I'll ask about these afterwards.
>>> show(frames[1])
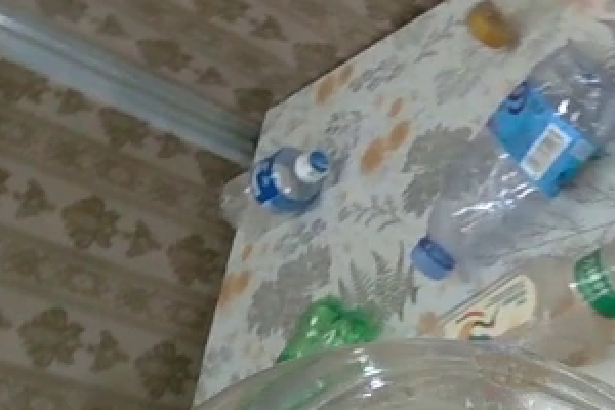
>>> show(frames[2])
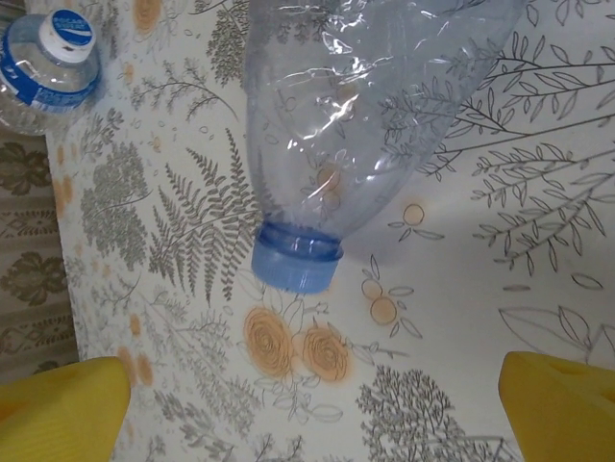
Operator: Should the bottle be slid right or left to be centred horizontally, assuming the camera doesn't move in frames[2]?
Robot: right
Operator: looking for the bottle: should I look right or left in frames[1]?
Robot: right
